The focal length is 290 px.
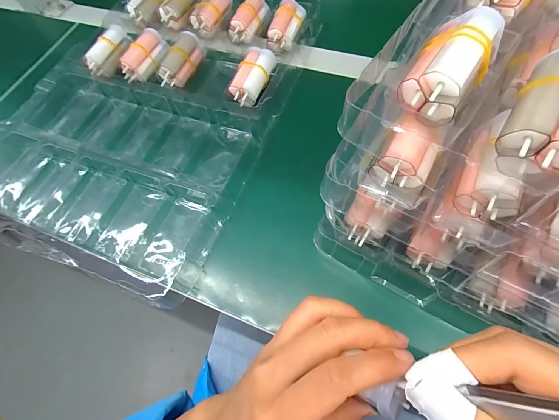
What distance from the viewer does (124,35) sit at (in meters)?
0.381

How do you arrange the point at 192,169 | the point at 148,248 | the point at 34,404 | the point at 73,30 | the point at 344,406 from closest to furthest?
the point at 344,406 < the point at 148,248 < the point at 192,169 < the point at 73,30 < the point at 34,404

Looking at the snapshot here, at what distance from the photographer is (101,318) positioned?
85.6 cm

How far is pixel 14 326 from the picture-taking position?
785 mm

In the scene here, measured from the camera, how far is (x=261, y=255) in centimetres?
26.9

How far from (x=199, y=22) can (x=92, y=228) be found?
284mm

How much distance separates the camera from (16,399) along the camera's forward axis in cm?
76.0

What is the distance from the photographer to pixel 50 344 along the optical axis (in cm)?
80.8

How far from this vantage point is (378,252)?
0.762 ft

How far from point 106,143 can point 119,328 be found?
28.96 inches

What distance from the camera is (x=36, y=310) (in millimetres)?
812

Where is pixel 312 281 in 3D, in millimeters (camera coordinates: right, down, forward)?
(30, 64, 265)

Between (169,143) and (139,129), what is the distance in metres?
0.046

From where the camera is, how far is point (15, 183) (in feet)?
0.999

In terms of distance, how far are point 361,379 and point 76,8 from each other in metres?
0.633

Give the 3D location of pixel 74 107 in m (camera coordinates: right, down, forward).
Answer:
(-0.251, -0.125, 0.362)

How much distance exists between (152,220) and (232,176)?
0.292 ft

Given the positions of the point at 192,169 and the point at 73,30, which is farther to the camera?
the point at 73,30

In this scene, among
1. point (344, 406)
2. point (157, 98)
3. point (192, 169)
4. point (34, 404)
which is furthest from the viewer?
point (34, 404)

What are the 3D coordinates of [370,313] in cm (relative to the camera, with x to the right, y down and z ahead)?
(7.9, 8.9, 25.6)

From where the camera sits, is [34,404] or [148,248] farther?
[34,404]

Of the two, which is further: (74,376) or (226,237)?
(74,376)

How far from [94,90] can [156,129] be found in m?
0.109
